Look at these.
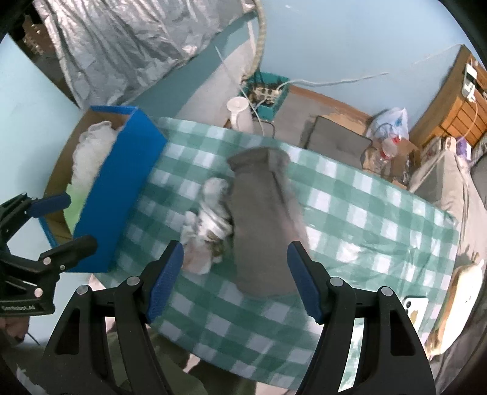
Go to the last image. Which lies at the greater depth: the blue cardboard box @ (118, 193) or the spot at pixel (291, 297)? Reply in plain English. It would be the blue cardboard box @ (118, 193).
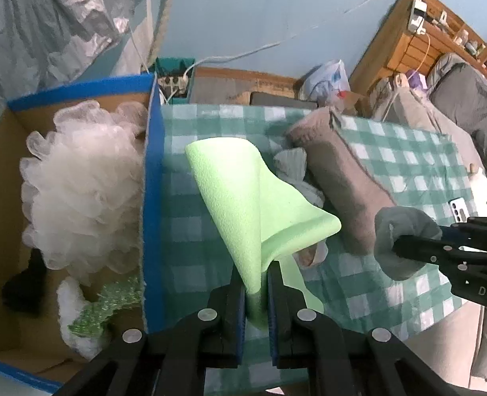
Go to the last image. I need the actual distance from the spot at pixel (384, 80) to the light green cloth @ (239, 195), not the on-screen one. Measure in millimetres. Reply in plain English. Around 1332 mm, point to point.
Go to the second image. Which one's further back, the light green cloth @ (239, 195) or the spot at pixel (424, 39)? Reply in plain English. The spot at pixel (424, 39) is the more distant one.
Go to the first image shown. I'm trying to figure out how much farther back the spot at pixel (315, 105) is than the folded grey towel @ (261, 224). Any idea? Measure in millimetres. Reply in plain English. Close to 899 mm.
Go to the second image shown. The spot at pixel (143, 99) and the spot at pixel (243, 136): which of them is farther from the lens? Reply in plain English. The spot at pixel (243, 136), by depth.
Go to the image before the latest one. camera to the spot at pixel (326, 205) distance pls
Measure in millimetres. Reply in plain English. Estimated at 262 mm.
